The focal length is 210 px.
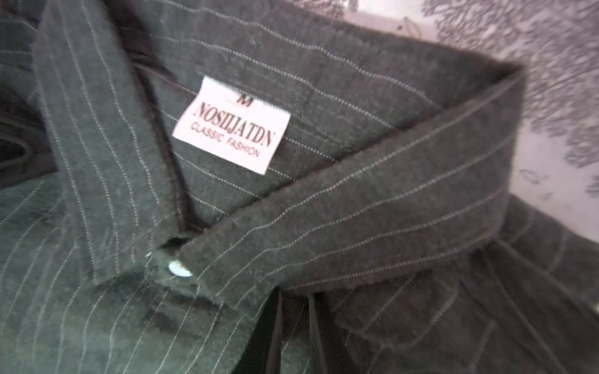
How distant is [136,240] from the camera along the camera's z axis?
0.09m

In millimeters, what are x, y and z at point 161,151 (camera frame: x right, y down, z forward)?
(-55, -12, 85)

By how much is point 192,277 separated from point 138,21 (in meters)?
0.10

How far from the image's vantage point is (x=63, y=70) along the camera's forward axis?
84 millimetres

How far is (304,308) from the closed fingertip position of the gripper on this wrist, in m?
0.02

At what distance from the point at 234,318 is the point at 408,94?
0.10m

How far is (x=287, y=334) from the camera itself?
6.7 cm

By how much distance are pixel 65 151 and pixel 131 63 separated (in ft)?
0.14

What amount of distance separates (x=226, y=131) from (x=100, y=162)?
2.13 inches

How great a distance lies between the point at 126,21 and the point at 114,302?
4.49 inches

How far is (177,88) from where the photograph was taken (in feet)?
0.28

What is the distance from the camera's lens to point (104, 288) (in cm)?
9.2

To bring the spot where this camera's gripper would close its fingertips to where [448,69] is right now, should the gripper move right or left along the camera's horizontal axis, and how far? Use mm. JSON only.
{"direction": "right", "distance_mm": 53}

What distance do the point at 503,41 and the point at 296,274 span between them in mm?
111

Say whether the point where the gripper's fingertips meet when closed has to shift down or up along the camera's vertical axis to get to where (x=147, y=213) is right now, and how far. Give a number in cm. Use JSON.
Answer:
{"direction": "up", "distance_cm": 3.9}

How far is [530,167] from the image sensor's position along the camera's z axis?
80 mm

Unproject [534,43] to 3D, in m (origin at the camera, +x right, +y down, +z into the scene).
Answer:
(0.085, -0.046, 0.075)

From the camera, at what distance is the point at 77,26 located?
0.274 ft

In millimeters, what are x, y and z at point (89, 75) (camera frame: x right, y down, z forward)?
(-83, -40, 84)

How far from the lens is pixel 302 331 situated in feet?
0.22

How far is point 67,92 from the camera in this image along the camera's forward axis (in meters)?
0.09

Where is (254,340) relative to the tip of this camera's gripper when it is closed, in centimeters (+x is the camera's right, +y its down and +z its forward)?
(-1.1, -0.9, -3.5)
